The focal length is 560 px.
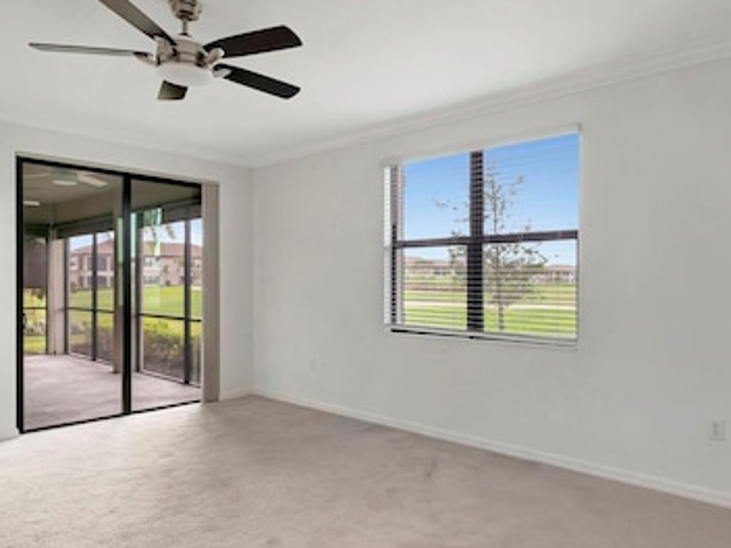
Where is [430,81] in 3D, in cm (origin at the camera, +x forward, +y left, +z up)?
(365, -44, 124)

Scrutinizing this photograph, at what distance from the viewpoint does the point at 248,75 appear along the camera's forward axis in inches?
112

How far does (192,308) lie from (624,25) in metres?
4.74

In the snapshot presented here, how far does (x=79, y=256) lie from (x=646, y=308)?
16.6ft

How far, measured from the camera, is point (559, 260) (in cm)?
368

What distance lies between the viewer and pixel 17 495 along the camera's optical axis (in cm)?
340

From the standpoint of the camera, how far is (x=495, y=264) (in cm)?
408

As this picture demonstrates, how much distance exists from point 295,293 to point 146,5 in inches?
127

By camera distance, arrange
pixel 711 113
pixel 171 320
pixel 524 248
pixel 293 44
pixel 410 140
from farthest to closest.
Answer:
pixel 171 320 > pixel 410 140 > pixel 524 248 > pixel 711 113 > pixel 293 44

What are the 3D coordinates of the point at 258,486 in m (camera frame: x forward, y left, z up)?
(3.38, 0.61, -1.25)

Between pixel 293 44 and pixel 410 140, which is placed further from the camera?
pixel 410 140

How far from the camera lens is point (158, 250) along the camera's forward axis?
5.81m

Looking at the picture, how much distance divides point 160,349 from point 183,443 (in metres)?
1.84

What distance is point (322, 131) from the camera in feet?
16.2

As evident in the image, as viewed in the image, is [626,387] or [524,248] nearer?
[626,387]

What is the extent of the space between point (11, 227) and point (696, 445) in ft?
16.5

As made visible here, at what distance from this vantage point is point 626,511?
2824 mm

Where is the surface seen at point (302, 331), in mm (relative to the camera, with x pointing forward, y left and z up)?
(5559, 582, -559)

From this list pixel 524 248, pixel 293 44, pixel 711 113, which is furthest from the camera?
pixel 524 248

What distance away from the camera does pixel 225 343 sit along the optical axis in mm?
5898

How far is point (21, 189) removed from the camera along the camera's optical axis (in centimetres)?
478

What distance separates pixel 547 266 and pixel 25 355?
434 centimetres

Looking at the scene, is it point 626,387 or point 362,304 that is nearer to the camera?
point 626,387
